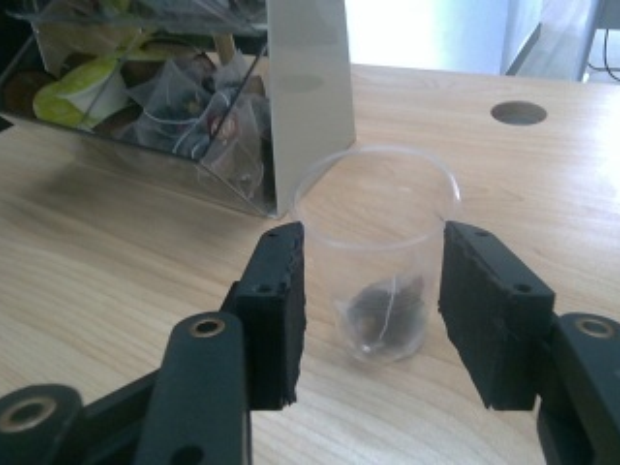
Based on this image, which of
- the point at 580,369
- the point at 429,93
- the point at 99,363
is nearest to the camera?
the point at 580,369

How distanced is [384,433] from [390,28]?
6.248 feet

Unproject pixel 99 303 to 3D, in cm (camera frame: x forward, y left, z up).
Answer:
(28.2, 13.6, -4.6)

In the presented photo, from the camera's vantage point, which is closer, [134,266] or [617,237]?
[617,237]

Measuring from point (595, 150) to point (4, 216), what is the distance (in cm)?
49.9

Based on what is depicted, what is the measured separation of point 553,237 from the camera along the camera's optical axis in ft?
0.854

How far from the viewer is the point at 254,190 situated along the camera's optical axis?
0.982 ft

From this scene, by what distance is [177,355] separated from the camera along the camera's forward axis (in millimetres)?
64

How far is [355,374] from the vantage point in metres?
0.213

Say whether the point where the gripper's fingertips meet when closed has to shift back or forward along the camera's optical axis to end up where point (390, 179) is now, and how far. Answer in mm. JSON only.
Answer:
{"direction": "forward", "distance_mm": 86}

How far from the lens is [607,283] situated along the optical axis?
0.228 metres

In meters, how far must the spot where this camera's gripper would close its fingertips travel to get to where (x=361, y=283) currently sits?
0.060

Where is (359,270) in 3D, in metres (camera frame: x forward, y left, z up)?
(0.163, -0.019, -0.015)

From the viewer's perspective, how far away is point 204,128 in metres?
0.291

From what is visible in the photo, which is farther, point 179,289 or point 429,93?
point 429,93

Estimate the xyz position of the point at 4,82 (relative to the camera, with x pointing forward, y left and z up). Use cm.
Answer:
(37.4, 25.9, 12.8)

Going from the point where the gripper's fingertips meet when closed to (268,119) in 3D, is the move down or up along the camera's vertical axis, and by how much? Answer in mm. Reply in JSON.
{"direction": "up", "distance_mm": 83}

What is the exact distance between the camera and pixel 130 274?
29.9cm

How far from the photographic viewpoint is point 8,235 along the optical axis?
35.8 centimetres

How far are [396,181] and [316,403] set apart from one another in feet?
0.376

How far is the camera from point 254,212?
31.7 cm

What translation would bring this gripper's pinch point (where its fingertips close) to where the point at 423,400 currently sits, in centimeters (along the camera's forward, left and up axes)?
(8.6, -3.8, -7.4)

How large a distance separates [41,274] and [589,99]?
0.491 meters

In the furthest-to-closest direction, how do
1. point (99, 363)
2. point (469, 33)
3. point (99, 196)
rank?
point (469, 33) → point (99, 196) → point (99, 363)

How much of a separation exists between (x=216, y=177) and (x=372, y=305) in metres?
0.136

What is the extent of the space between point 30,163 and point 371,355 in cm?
41.9

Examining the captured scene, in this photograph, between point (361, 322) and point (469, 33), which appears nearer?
point (361, 322)
